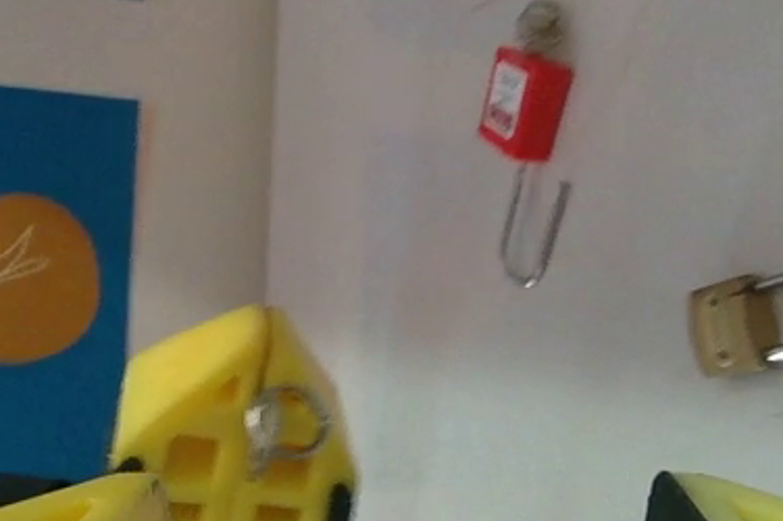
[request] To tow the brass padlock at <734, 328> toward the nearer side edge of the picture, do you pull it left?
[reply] no
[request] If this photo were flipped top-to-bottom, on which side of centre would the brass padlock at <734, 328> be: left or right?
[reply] right
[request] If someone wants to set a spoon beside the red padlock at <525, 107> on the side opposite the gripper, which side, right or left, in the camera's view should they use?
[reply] right
